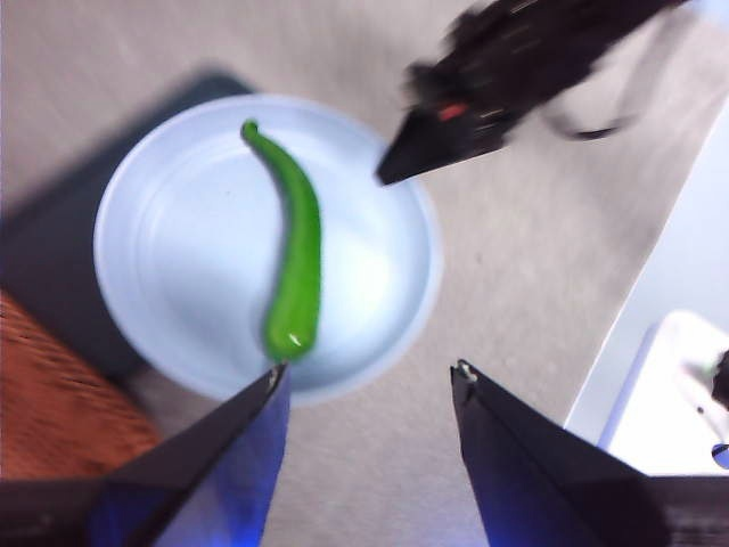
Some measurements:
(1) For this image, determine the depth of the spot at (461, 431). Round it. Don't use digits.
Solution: Eleven centimetres
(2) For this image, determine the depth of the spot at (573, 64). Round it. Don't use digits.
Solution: Twenty-eight centimetres
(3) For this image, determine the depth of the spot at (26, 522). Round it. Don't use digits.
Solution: Five centimetres
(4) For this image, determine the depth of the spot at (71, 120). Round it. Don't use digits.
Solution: Forty-five centimetres
